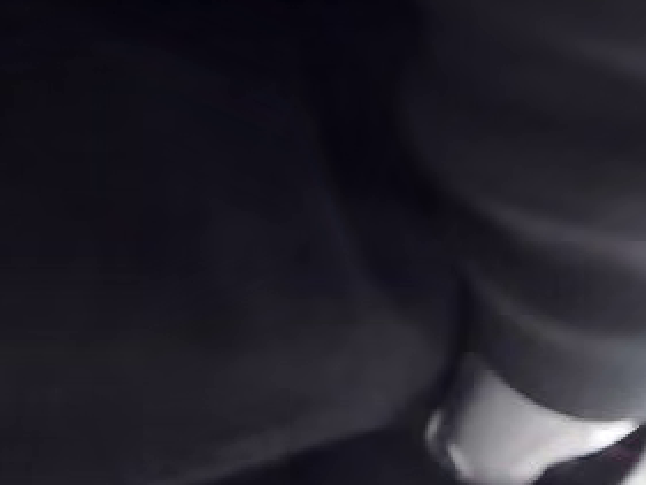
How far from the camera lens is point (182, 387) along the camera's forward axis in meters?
0.068

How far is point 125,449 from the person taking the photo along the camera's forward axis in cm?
7.3

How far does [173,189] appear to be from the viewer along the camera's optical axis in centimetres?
6.1

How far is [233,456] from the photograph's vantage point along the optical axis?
0.077m

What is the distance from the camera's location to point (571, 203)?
2.24 inches

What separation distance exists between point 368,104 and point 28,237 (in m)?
0.031

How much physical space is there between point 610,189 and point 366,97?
21 mm

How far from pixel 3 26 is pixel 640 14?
4.7 centimetres

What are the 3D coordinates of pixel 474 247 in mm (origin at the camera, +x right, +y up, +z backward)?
(14, -1, -66)

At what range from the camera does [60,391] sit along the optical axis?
0.067m

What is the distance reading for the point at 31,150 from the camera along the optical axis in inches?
2.32

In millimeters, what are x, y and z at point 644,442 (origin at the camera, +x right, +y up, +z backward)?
(45, -28, -95)

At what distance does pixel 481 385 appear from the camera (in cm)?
7.9

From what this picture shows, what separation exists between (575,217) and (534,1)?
0.016 metres

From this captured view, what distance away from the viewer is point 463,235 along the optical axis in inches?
2.58

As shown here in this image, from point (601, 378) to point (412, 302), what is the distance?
21 millimetres

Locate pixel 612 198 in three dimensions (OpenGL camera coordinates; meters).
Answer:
(0.022, 0.003, -0.056)
